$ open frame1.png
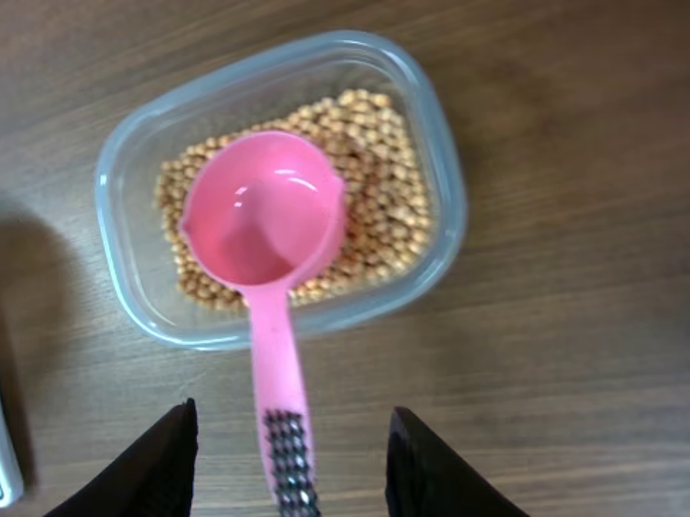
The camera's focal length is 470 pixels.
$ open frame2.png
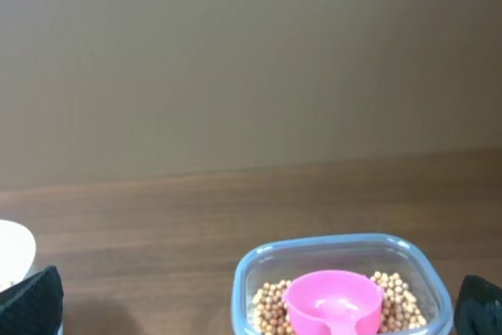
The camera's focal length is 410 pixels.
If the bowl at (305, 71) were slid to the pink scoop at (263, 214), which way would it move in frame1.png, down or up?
Down
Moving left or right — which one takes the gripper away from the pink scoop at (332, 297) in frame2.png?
Left
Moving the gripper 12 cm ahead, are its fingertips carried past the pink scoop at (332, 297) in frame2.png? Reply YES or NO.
NO
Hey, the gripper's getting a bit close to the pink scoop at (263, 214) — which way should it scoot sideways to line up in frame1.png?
Left
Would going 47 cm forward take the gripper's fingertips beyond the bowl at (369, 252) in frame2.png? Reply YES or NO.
YES
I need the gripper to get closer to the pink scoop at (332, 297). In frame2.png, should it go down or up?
Down
